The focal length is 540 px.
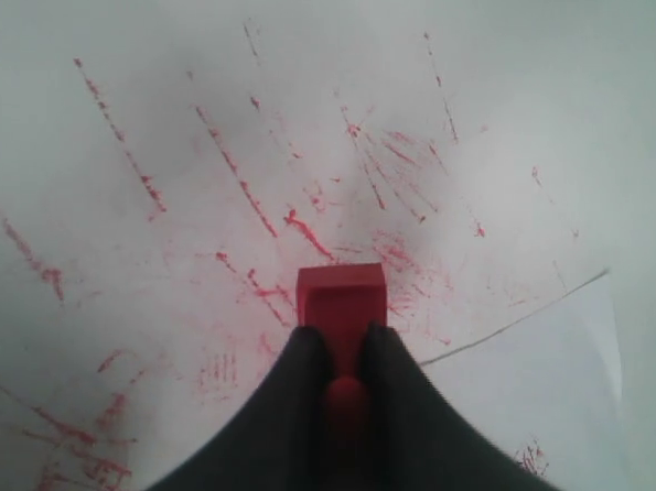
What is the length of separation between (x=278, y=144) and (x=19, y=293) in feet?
0.241

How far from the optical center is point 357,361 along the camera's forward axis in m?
0.114

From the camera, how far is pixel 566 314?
23.0 cm

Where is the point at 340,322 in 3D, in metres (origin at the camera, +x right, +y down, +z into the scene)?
(0.003, 0.016, 0.116)

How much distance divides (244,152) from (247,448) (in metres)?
0.091

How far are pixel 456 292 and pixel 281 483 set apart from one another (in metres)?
0.139

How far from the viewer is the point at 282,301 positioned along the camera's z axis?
0.509 feet

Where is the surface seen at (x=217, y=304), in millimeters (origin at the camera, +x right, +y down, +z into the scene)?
(-29, 16, 145)

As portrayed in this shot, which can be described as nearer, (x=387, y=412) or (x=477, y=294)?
(x=387, y=412)

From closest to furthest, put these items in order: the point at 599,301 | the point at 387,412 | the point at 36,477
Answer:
the point at 387,412 < the point at 36,477 < the point at 599,301

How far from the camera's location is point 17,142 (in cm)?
11.9

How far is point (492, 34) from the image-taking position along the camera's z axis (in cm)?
20.2

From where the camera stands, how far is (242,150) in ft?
0.483

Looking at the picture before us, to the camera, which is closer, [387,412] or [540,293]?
[387,412]

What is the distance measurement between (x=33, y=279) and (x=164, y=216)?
0.104 ft

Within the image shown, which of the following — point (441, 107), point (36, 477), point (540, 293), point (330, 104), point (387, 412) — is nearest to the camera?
point (387, 412)

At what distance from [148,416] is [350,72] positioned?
11.2cm

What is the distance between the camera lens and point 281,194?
0.154m

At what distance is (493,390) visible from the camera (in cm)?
20.5

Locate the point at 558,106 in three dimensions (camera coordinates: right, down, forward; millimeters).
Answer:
(96, -58, 225)

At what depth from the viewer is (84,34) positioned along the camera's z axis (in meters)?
0.125

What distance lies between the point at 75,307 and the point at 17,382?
0.019 meters

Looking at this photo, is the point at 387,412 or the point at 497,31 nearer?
the point at 387,412
